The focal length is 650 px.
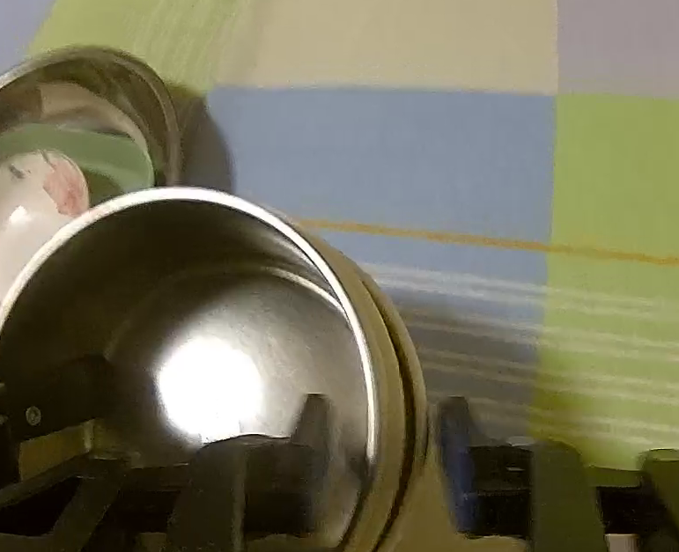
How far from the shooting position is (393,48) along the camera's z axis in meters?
0.293

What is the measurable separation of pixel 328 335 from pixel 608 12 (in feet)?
0.684

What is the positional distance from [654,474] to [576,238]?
161 millimetres

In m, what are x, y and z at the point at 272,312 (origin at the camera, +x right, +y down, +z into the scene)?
(-0.017, 0.010, 0.169)

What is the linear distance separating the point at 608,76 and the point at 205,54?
0.207m

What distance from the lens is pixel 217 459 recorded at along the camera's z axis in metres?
0.095

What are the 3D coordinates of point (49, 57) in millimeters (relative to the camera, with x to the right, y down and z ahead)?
(-165, -121, 331)

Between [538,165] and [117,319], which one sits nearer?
[117,319]

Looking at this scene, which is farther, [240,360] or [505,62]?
[505,62]

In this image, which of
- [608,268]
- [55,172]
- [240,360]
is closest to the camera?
[240,360]

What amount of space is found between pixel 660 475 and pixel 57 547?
7.8 centimetres

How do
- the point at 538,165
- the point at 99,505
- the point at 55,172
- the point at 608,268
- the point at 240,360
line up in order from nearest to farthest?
1. the point at 99,505
2. the point at 240,360
3. the point at 608,268
4. the point at 538,165
5. the point at 55,172

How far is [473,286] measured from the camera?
0.236 meters

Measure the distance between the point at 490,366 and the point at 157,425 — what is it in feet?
0.374

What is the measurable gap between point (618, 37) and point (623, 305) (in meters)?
0.125

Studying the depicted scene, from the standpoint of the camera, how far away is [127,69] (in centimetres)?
30.6

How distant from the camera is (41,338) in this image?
16.1 centimetres

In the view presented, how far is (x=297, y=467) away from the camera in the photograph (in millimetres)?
99

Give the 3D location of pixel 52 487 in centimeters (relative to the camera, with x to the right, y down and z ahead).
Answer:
(-4.1, 3.0, 8.3)

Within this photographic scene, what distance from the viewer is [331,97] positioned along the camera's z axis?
0.294 meters

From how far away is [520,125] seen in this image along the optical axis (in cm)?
25.6

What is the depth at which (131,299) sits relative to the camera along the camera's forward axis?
175mm

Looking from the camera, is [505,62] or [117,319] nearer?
[117,319]
